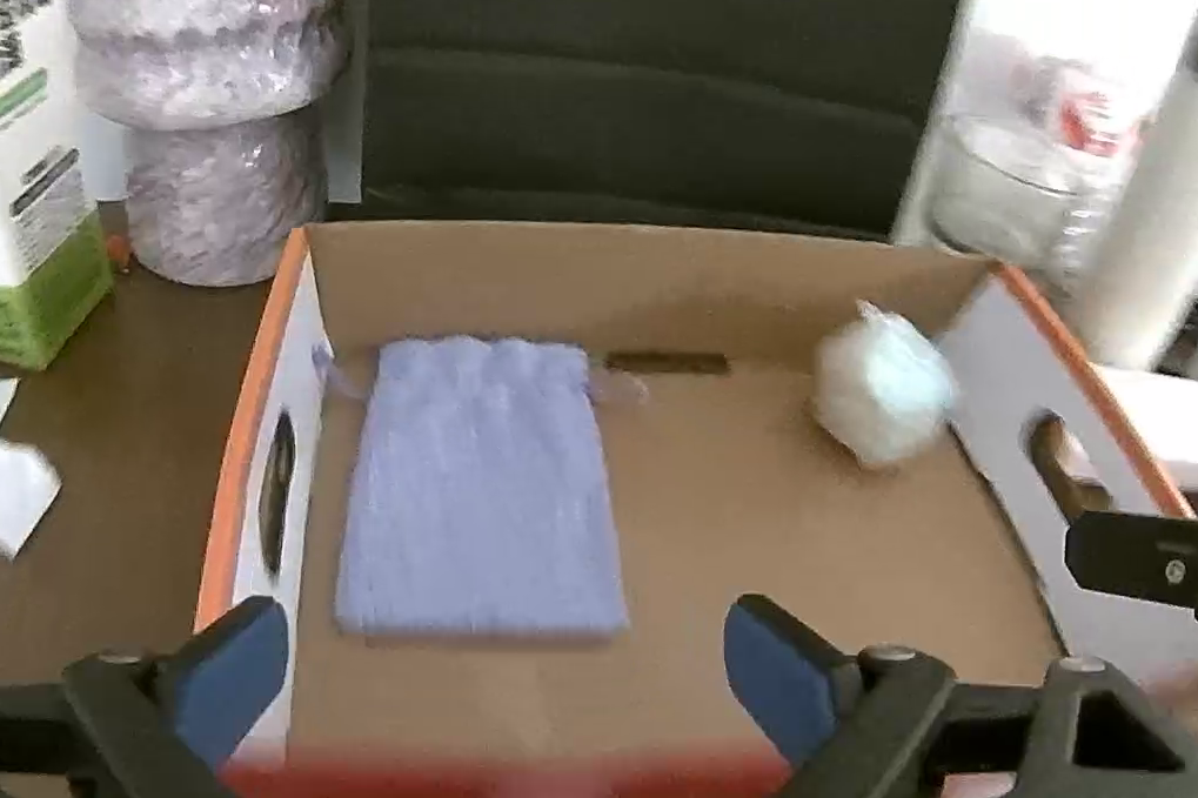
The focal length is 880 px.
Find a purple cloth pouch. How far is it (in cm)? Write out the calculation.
Location: (481, 522)
Edges: (351, 486), (607, 487)
Size in the image = sqrt((607 - 351)**2 + (487 - 486)**2) = 256 px
Real size ~ 9.6 cm
Depth = focal length * real size / size in the image = 880 * 9.6 / 256 = 33.0 cm
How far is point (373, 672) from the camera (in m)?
0.272
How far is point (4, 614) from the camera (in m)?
0.273
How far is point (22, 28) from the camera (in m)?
0.295
